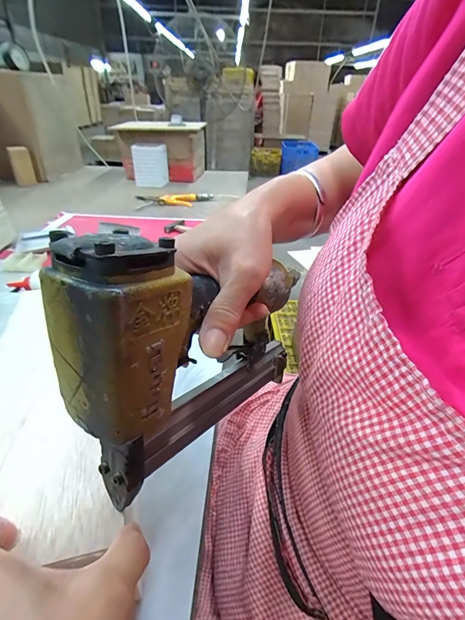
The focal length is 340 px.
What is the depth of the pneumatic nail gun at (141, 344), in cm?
24.0
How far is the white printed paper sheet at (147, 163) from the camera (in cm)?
135.4
